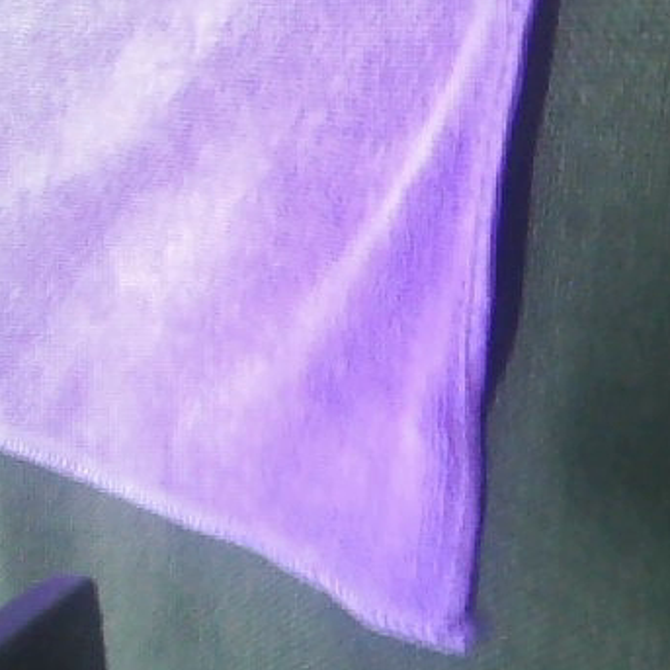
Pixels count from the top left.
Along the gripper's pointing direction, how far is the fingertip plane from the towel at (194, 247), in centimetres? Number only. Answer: 12.2
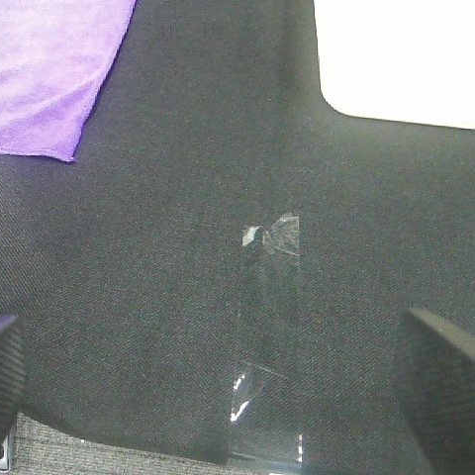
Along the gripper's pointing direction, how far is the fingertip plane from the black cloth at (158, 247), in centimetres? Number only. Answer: 23.7
